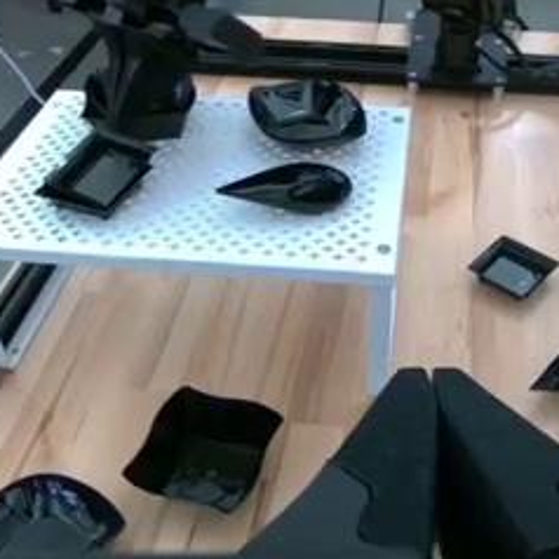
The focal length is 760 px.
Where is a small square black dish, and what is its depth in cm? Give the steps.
Position in the image: (196, 466)
Opposite edges: (153, 426), (259, 472)
Size in the image = √((259 - 153)² + (472 - 426)²) = 116 px
True size ≈ 8.2 cm
Depth = focal length · true size / size in the image = 760 · 8.2 / 116 = 53.7 cm
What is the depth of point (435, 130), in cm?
88.0
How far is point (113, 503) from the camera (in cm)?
51.5
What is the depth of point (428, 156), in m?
0.843
